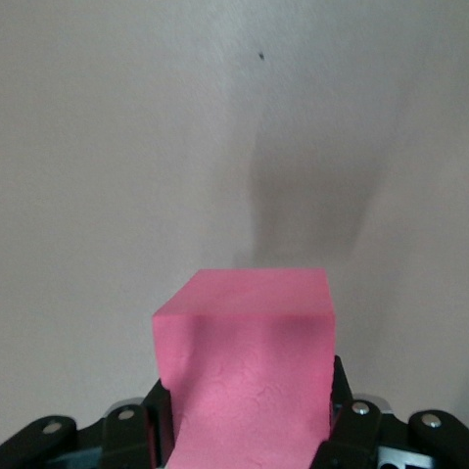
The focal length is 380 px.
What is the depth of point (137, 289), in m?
0.25
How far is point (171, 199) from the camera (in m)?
0.23
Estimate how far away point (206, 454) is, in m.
0.13
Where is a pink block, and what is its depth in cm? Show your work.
Pixel: (244, 337)
Edges: (159, 369), (332, 369)
Size in pixels = 332 - 159 = 173 px
Actual size ≈ 5.6 cm
Distance from the camera = focal length × actual size / size in pixels = 380 × 5.6 / 173 = 12.3 cm
